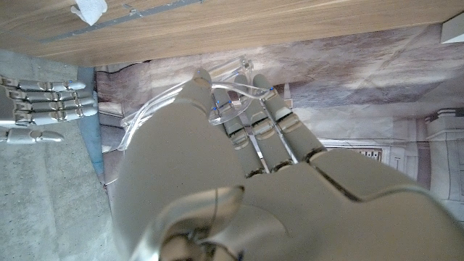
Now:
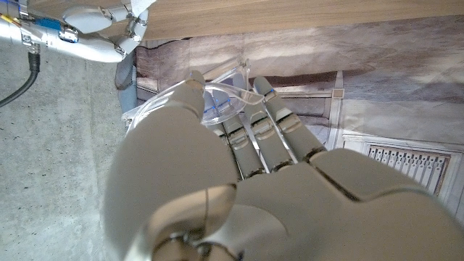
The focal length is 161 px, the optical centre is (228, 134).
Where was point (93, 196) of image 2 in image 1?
[51, 238]
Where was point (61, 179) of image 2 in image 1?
[7, 225]
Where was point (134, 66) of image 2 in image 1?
[95, 91]
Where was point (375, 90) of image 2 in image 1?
[317, 98]
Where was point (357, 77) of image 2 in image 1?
[301, 87]
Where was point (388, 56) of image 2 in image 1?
[323, 68]
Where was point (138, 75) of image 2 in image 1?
[99, 100]
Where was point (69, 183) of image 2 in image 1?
[17, 228]
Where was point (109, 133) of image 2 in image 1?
[69, 165]
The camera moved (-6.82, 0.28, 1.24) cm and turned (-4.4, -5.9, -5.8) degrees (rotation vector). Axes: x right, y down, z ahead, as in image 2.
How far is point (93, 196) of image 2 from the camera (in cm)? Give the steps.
Match in image 1: (51, 238)
Lens distortion: small, but non-square pixels can throw off triangulation
Estimated depth ≈ 82.1 cm
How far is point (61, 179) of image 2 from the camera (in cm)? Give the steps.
Match in image 1: (7, 225)
Lens distortion: small, but non-square pixels can throw off triangulation
Estimated depth ≈ 69.8 cm
